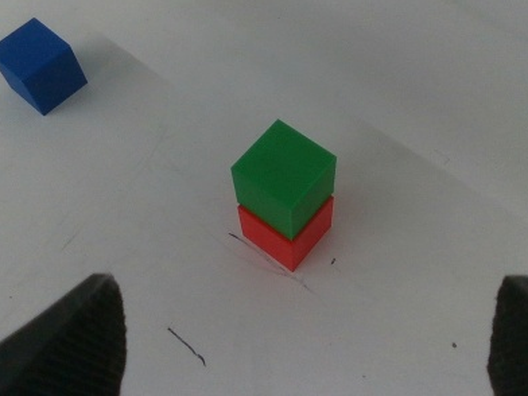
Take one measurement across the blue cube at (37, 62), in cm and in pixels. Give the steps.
True span ≈ 7.1 cm
Edge pixels: (14, 31), (65, 100)
Span in pixels = sqrt((65 - 14)^2 + (100 - 31)^2) = 86 px
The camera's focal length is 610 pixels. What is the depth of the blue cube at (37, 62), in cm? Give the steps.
Depth = focal length * true span / span in pixels = 610 * 7.1 / 86 = 50.4 cm
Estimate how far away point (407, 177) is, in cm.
51.1
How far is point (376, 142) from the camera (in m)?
0.526
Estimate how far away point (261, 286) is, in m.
0.465
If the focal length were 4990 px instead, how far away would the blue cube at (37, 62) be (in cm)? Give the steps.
Depth = focal length * true span / span in pixels = 4990 * 7.1 / 86 = 412.0 cm
